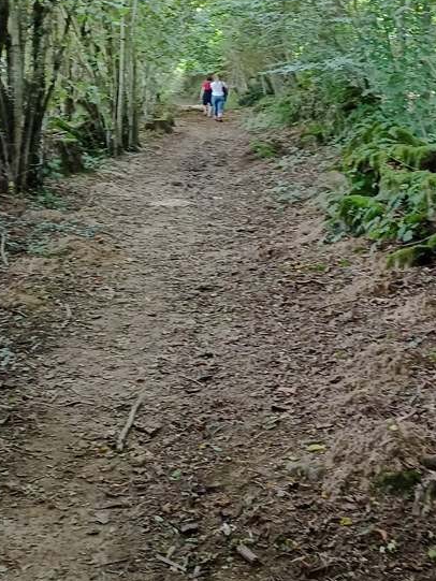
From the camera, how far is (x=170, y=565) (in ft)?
12.5

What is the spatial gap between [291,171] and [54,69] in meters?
4.78

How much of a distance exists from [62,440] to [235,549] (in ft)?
4.82

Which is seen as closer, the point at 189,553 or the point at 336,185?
the point at 189,553

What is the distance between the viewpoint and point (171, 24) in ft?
61.2

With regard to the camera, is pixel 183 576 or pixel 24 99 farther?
pixel 24 99

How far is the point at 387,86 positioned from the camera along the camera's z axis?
914 cm

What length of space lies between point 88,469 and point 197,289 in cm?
327

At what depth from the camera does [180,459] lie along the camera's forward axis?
15.4 feet

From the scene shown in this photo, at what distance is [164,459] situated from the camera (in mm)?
4698

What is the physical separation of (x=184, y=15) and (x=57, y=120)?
5.94 metres

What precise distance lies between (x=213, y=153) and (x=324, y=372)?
13362 mm

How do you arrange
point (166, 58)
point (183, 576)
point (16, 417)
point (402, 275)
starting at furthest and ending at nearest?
point (166, 58)
point (402, 275)
point (16, 417)
point (183, 576)

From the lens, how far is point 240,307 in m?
7.08

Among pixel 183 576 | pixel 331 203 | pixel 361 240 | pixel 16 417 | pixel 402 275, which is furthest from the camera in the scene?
pixel 331 203

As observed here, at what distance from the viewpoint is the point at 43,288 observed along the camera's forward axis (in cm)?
701

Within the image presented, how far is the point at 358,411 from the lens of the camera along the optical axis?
4837 millimetres

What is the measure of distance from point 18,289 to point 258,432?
2.96 meters

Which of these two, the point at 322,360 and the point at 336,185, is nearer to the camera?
the point at 322,360

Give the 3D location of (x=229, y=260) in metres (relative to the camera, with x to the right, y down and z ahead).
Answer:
(0.13, -0.36, 8.60)

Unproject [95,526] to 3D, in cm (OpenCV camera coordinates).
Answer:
(-65, 124, 409)

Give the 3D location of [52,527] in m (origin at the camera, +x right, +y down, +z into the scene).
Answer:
(-0.87, 1.23, 4.07)

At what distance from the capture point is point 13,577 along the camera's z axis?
12.2 feet
